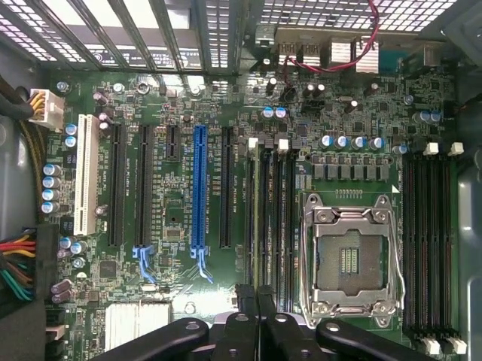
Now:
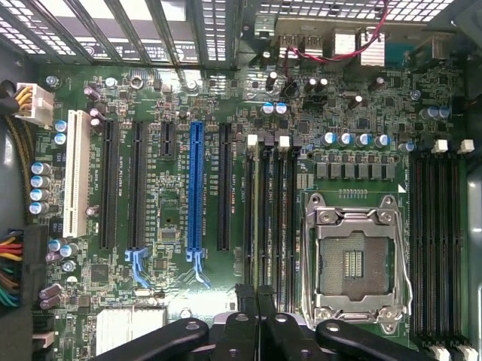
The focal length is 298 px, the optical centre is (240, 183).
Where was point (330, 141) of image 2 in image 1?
[327, 143]
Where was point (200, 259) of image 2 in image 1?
[204, 255]
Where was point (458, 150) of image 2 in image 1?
[448, 153]
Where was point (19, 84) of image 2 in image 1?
[32, 90]
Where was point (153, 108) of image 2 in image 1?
[158, 112]
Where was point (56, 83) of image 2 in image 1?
[66, 88]
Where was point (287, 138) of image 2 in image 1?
[286, 140]
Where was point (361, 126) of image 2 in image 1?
[357, 130]
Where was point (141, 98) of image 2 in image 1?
[147, 103]
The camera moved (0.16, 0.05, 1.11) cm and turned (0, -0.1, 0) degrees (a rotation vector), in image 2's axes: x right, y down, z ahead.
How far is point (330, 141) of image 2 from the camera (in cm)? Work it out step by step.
Match in image 1: (327, 143)
Lens distortion: small
With the camera's turn undone = (327, 143) rotated by (0, 0.1, 0) degrees = (328, 143)
Disparity in x = 328 - 330 = -2 px, too small to triangulate
Estimated depth ≈ 21.8 cm
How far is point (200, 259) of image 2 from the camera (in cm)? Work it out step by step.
Match in image 1: (204, 255)
Lens distortion: small
With the camera's turn undone = (204, 255) rotated by (0, 0.1, 0) degrees = (205, 255)
Disparity in x = 205 - 200 = 5 px, too small to triangulate
Estimated depth ≈ 20.5 cm
